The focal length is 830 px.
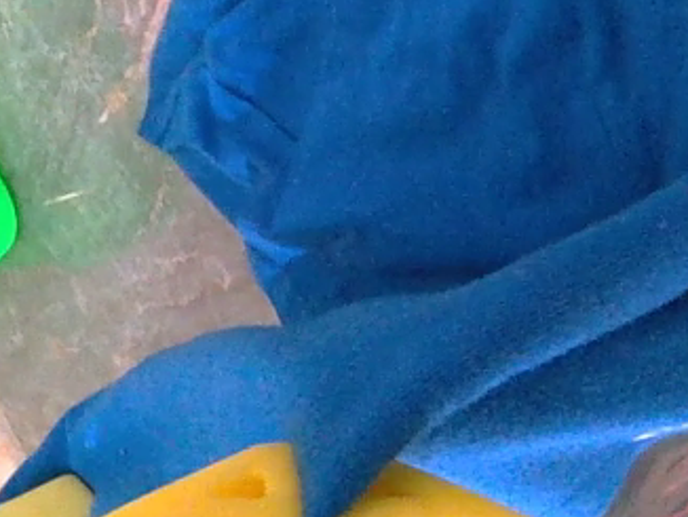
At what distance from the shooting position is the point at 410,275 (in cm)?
29.1

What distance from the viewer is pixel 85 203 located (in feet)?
1.475

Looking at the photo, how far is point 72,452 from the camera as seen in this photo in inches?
10.46

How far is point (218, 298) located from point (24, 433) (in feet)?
1.214

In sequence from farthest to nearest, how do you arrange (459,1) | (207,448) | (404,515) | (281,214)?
(281,214) → (459,1) → (207,448) → (404,515)

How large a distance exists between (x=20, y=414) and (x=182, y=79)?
1.469ft

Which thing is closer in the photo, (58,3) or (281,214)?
(281,214)

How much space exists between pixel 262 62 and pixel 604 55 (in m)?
0.127

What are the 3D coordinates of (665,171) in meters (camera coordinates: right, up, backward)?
(0.084, 0.023, -0.217)

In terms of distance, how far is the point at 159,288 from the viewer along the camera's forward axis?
43.8 cm

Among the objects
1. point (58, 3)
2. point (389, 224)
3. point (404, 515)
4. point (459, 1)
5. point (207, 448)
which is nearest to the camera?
point (404, 515)

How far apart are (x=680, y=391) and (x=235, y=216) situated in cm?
23.8

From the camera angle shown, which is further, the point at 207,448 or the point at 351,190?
the point at 351,190

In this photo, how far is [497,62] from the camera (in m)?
0.239

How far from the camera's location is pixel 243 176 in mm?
323

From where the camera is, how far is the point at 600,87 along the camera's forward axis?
22.3 centimetres

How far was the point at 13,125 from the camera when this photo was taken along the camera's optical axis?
467mm

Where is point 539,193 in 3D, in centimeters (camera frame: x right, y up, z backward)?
(5.8, 2.0, -24.8)

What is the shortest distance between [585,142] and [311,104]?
101 millimetres

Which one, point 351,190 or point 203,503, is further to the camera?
point 351,190

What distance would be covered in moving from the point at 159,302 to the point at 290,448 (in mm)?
366

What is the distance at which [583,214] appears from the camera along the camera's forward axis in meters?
0.241

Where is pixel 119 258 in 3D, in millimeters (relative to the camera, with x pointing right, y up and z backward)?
(-124, 0, -454)
